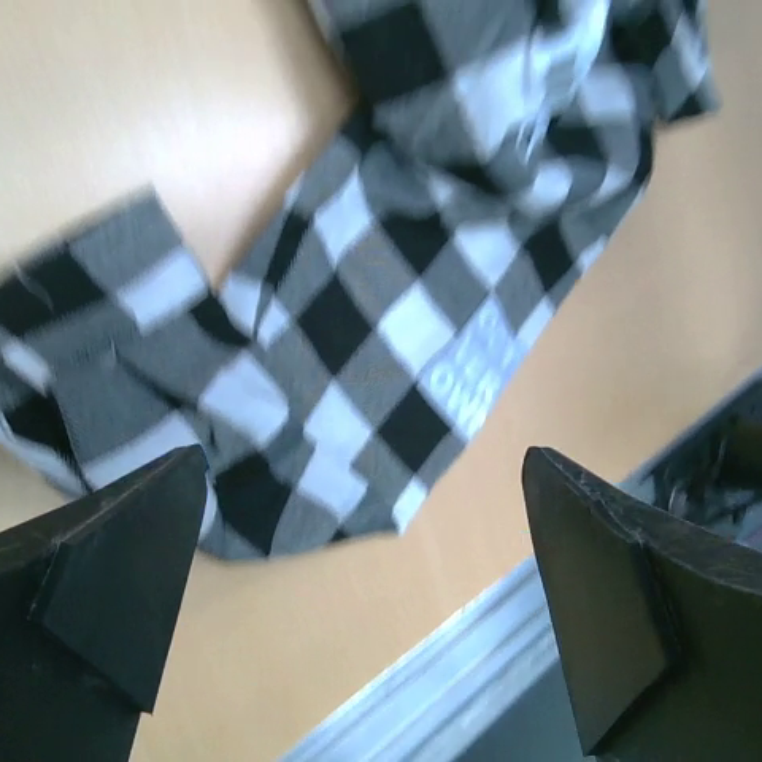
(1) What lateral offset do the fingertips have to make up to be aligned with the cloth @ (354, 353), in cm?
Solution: left by 1.0
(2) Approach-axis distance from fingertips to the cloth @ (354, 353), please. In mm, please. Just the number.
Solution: 123
